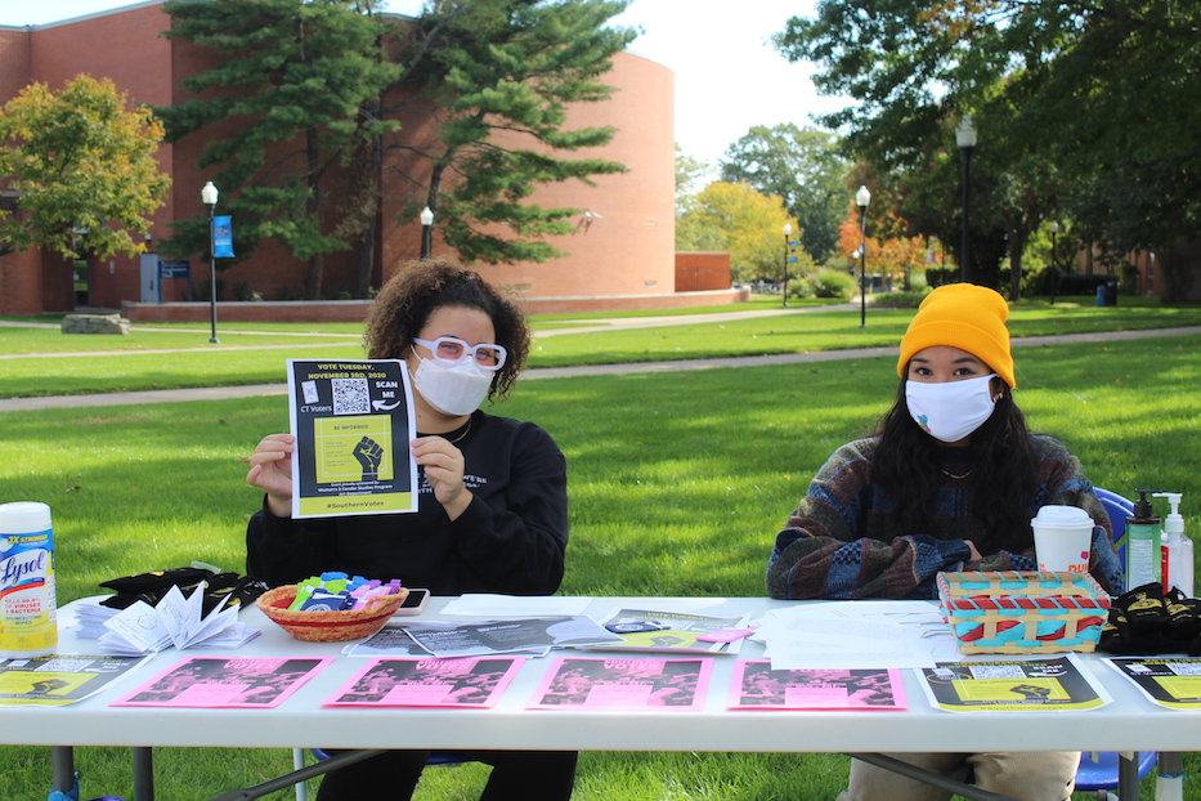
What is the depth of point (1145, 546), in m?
2.438
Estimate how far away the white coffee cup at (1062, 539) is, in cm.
223.0
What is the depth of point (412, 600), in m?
2.506
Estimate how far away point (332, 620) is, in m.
2.176
